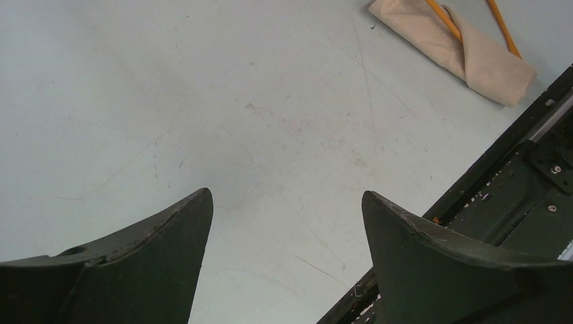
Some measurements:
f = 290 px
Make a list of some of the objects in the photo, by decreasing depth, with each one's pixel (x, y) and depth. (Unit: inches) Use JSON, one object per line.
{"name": "orange stick", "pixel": [455, 32], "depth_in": 17.0}
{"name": "beige folded cloth", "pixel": [487, 67], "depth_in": 16.5}

